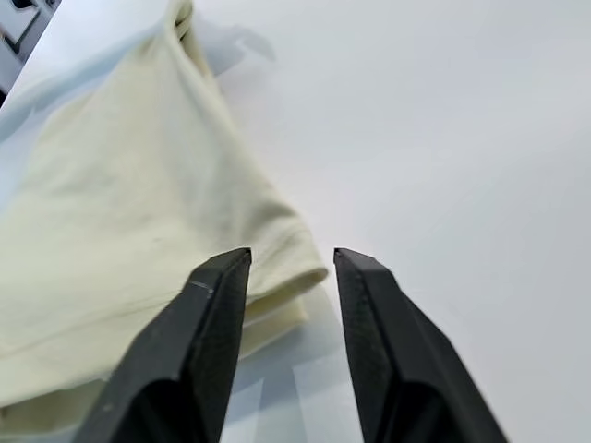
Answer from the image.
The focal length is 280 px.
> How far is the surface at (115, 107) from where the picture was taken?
23.0 centimeters
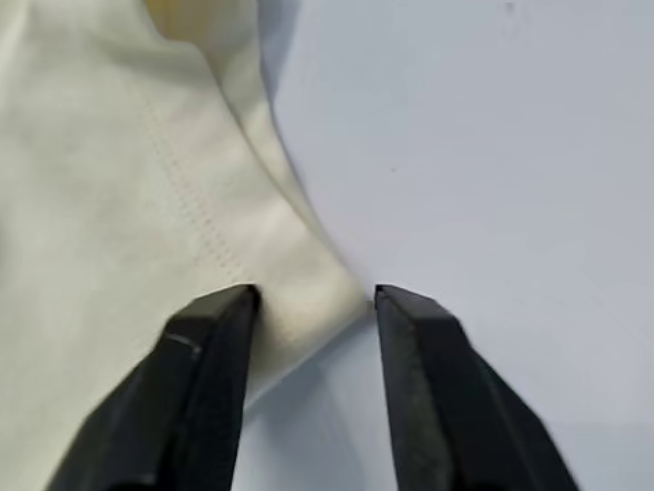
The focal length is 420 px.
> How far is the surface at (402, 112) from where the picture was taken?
11.3 centimeters
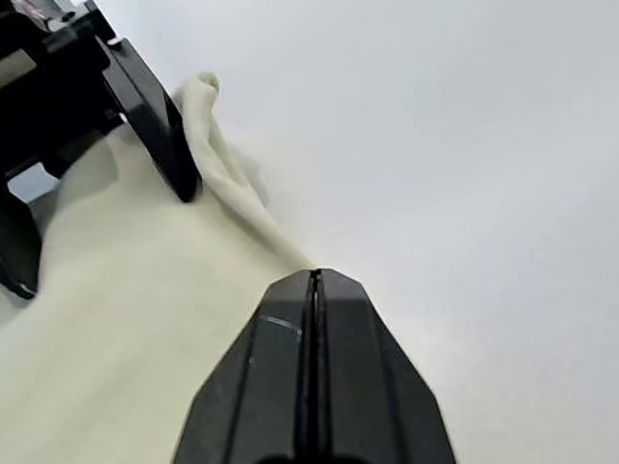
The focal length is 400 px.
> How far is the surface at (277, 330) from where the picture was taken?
6.9 centimeters
